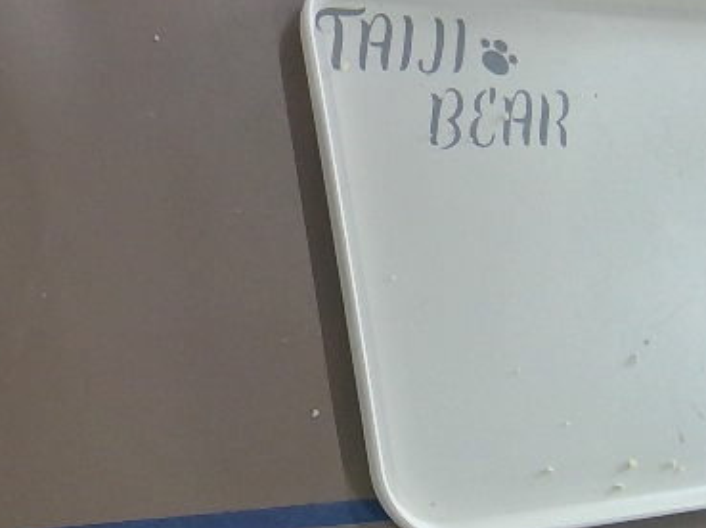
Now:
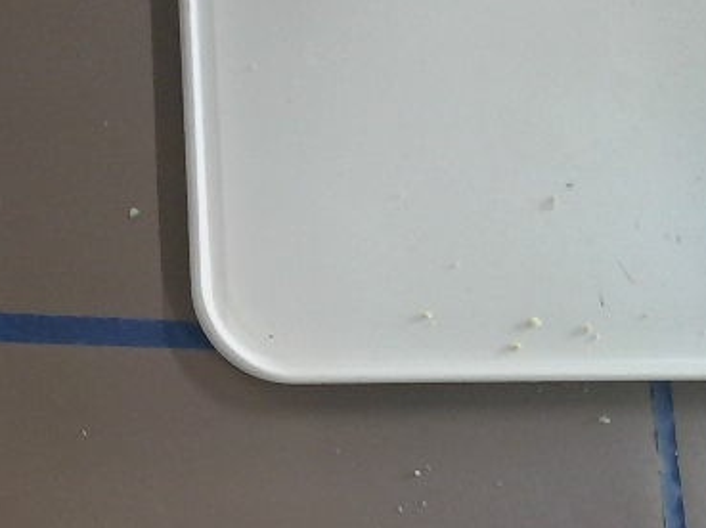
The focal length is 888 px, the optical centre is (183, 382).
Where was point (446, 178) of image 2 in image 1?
[552, 351]
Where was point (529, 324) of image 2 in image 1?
[627, 465]
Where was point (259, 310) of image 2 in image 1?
[422, 483]
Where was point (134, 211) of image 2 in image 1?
[316, 412]
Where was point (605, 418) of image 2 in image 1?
out of view
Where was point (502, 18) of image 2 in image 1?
[580, 207]
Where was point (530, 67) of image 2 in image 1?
[606, 247]
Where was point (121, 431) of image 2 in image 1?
out of view
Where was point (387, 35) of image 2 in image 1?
[493, 235]
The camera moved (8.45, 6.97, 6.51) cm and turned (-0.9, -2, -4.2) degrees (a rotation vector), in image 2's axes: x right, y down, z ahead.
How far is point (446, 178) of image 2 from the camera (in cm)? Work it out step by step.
Match in image 1: (552, 351)
Lens distortion: small
Without the rotation = (552, 351) rotated by (0.9, 2, 4.2) degrees = (591, 365)
Disparity in y = 365 − 178 = 187 px
Pixels from centre = 365 − 382 = -17 px
Depth = (focal length × move down − pixels from centre × move ahead) / disparity = (888 × 6.97 − (-17) × 6.51) / 187 = (6189.36 − (-110.67)) / 187 = 6300.03 / 187 = 33.7 cm
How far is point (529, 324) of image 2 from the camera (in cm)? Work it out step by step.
Match in image 1: (627, 465)
Lens distortion: small
Without the rotation = (627, 465) rotated by (0.9, 2, 4.2) degrees = (659, 486)
Disparity in y = 486 − 324 = 162 px
Pixels from centre = 486 − 382 = 104 px
Depth = (focal length × move down − pixels from centre × move ahead) / disparity = (888 × 6.97 − 104 × 6.51) / 162 = (6189.36 − 677.04) / 162 = 5512.32 / 162 = 34.0 cm
